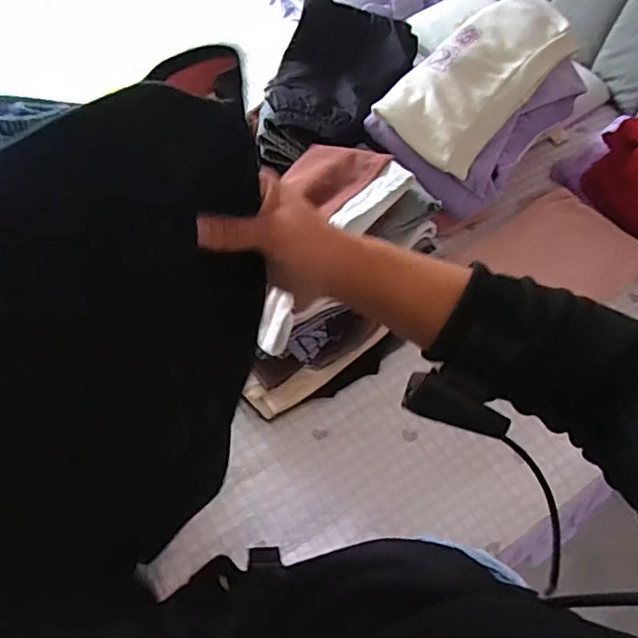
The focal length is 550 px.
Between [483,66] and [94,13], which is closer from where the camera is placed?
[483,66]

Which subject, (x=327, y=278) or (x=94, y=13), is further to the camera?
(x=94, y=13)

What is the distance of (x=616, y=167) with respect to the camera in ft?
3.503

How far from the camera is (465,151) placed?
0.960 meters

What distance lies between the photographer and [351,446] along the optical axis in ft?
2.991

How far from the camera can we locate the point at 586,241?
3.395 ft

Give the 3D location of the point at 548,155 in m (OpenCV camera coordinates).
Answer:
(0.519, -0.370, 1.225)

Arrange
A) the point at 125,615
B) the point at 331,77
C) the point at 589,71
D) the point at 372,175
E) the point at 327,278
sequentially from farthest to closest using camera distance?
the point at 589,71, the point at 331,77, the point at 372,175, the point at 125,615, the point at 327,278

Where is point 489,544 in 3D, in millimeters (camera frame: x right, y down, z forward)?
(256, 337, 847)

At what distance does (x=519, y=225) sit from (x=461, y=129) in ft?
0.812

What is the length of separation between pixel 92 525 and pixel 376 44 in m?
1.034

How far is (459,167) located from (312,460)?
56.3 cm

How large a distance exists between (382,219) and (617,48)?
780 mm

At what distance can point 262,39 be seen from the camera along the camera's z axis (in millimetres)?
1357

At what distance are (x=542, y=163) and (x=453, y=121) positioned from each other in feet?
1.232

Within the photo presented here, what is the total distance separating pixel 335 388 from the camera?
37.11 inches

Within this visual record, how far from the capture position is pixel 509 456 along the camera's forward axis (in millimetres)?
911

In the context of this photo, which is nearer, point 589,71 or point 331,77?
point 331,77

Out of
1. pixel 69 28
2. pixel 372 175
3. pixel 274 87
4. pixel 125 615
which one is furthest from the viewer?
pixel 69 28

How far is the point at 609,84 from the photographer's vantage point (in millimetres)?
1291

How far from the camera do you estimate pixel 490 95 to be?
977 millimetres

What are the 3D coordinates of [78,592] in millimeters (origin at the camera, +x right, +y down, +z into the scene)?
(-183, 208, 434)

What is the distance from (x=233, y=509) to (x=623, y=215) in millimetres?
928
